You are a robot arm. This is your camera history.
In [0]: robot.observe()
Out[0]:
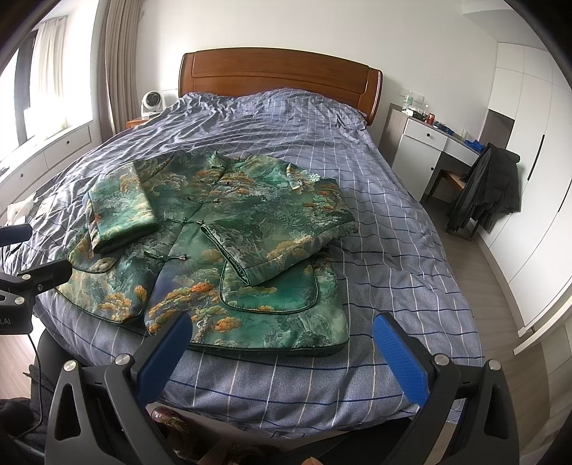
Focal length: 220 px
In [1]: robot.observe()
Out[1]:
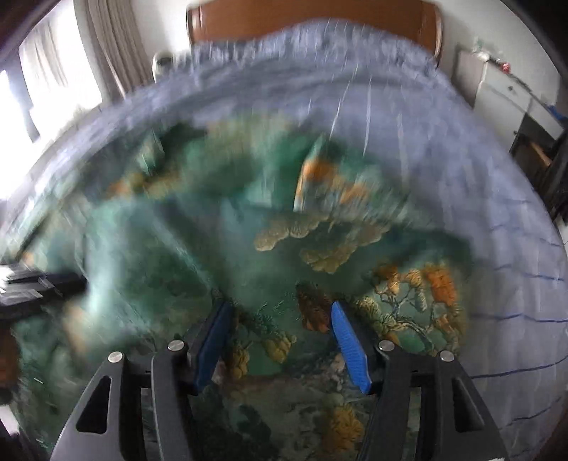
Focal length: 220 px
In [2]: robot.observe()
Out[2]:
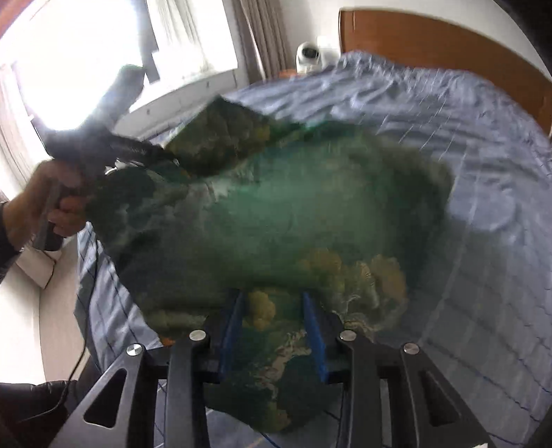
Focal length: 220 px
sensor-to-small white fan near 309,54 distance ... 1559 mm.
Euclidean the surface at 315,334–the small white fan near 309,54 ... 2249 mm.
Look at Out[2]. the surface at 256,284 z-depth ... 114 mm.
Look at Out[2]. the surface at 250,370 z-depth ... 95 mm.
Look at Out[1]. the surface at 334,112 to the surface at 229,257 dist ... 283 mm.
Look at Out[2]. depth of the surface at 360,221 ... 128 mm.
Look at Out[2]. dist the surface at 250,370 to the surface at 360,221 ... 108 mm.
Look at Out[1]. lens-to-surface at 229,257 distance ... 137 mm.
